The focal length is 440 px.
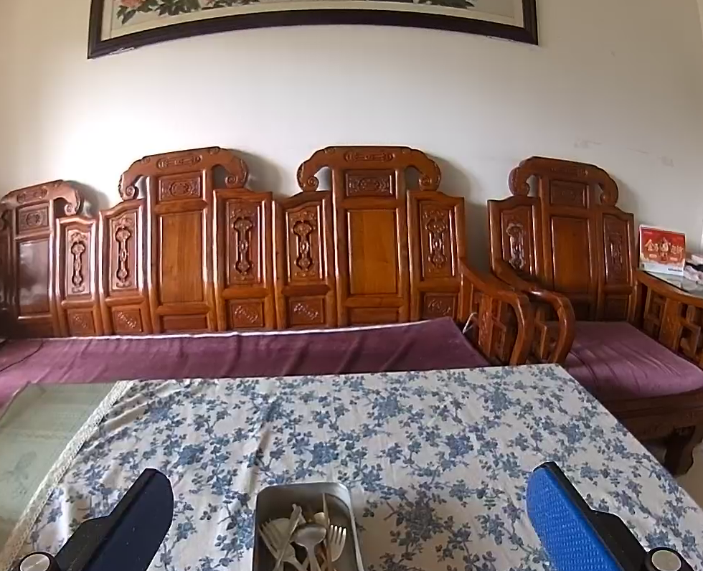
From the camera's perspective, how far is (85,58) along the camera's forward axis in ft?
4.681

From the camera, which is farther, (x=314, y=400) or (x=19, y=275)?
(x=19, y=275)

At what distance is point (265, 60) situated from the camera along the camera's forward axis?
4.951 ft

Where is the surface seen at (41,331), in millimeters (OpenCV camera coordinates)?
(-1309, 149, 1524)

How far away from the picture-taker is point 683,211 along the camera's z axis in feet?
5.583

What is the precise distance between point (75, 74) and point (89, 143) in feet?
1.092

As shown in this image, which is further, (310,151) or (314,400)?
(310,151)

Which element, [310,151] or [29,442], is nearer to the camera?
[29,442]

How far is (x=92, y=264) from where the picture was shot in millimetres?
1544

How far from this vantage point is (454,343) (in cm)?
139.1

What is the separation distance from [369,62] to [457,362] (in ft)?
3.735

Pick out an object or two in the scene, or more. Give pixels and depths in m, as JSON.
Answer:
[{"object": "metal tin", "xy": [310, 562], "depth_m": 0.439}, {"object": "carved wooden bench", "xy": [237, 260], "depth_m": 1.576}, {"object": "flowered tablecloth", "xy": [422, 447], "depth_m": 0.700}]

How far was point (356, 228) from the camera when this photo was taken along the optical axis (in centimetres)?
159.5

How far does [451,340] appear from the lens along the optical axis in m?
1.420

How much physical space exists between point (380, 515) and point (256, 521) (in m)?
0.176

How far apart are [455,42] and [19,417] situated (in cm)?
185.5

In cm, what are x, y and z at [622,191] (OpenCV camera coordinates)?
(119.5, -45.6, 167.6)

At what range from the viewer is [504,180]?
165.7 cm
